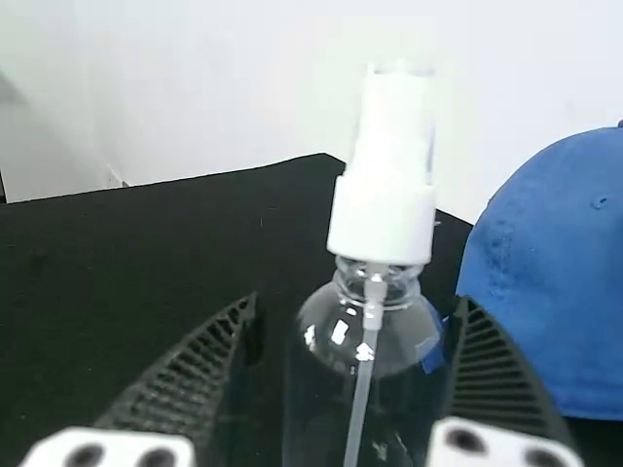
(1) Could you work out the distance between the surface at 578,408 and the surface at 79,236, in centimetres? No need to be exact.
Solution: ~33 centimetres
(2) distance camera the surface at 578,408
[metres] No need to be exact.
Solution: It's roughly 0.19 metres from the lens.
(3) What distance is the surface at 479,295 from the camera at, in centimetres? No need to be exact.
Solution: That's 23 centimetres.
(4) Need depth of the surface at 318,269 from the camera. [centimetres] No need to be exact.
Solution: Somewhere near 32 centimetres.
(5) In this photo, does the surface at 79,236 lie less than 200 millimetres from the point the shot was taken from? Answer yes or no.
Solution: No.
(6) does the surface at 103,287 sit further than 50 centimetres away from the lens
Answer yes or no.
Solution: No.
